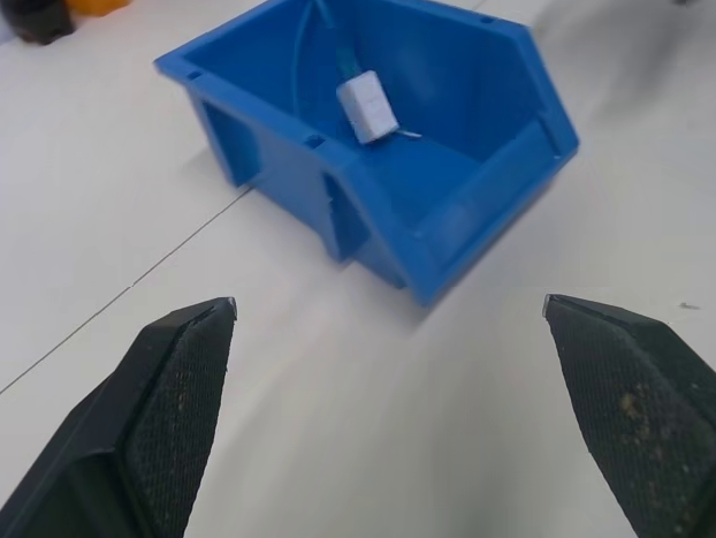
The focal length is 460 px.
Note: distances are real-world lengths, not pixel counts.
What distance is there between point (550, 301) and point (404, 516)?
10.7 centimetres

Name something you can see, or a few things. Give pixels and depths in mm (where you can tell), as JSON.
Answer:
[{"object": "cable", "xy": [296, 66]}, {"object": "coupler", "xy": [366, 106], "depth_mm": 273}]

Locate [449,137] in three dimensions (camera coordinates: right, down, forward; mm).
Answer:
(54, -77, 267)

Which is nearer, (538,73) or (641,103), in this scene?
(538,73)

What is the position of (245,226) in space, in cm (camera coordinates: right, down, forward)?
(-6.6, -2.5, 26.7)

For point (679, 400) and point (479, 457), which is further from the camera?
point (479, 457)

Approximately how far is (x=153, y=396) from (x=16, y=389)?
0.718 ft

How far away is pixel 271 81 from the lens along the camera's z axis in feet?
0.913

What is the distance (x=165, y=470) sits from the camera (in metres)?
0.065

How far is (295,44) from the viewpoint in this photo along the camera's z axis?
277 millimetres

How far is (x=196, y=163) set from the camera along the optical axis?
0.311 metres

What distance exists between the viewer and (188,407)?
74 millimetres

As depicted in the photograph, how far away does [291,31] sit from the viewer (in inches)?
10.74

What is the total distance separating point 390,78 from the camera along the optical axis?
0.273m

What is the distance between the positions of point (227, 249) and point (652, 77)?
0.293m

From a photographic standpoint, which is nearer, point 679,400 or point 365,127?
point 679,400

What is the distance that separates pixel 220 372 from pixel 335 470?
0.105 m

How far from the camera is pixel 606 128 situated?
273 mm
